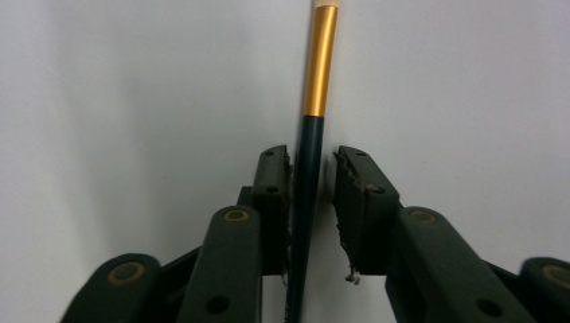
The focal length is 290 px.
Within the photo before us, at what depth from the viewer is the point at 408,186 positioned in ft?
0.357

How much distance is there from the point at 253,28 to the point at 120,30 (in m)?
0.049

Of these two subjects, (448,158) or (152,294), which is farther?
(448,158)

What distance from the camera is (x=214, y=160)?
0.111m

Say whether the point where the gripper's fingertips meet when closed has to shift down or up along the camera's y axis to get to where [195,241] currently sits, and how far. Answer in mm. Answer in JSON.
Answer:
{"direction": "down", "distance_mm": 24}

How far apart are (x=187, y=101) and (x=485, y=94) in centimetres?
10.8

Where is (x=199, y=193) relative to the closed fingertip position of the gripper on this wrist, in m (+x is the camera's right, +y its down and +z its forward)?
(-0.043, 0.005, 0.000)

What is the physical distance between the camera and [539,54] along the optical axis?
0.100 metres

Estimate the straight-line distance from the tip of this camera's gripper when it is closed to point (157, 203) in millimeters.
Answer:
61

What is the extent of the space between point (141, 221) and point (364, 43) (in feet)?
0.356

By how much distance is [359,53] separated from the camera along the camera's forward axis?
0.103 metres

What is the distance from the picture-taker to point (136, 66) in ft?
0.354

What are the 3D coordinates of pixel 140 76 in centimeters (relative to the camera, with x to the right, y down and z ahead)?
(-5.4, -3.2, 10.8)

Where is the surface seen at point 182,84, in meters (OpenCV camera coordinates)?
(-0.038, -0.029, 0.108)

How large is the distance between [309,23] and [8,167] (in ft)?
0.429

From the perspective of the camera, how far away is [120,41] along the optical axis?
4.20 inches

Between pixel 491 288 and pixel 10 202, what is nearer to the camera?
pixel 491 288

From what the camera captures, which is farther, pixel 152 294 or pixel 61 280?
pixel 61 280

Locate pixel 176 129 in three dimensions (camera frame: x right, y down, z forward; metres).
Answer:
(-0.041, -0.012, 0.110)

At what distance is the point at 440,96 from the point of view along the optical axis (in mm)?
104

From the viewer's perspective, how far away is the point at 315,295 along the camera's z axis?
4.61 inches

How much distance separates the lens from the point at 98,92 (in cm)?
11.0

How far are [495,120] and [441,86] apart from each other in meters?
0.023

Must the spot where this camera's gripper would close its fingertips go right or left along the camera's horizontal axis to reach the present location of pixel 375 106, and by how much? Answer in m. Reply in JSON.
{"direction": "right", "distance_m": 0.023}
